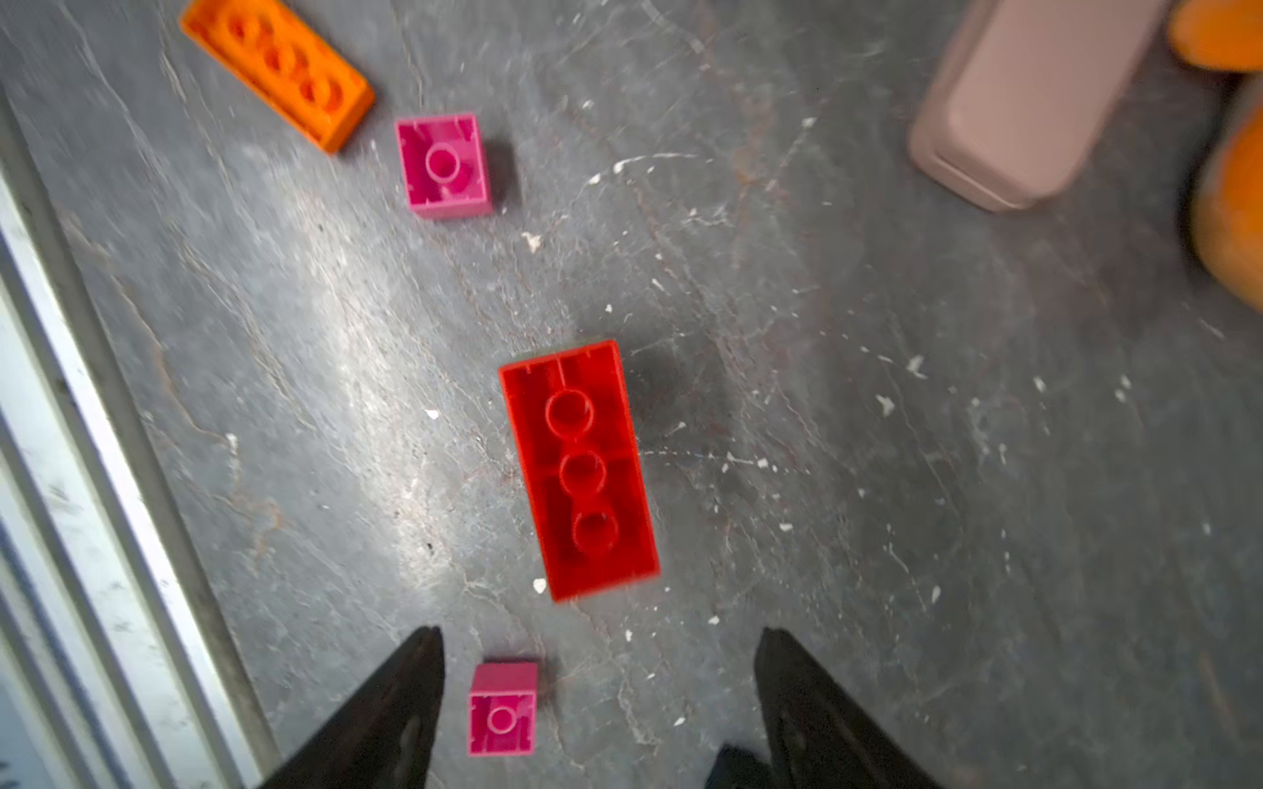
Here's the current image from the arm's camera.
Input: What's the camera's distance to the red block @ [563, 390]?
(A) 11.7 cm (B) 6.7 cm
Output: A
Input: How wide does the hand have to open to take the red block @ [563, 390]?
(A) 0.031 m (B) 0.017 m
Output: A
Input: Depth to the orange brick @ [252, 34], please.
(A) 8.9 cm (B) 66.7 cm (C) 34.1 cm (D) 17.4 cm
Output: D
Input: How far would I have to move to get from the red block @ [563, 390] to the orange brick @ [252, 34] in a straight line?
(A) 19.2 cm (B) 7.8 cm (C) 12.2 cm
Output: A
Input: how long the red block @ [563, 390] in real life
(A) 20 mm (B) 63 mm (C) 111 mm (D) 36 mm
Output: B
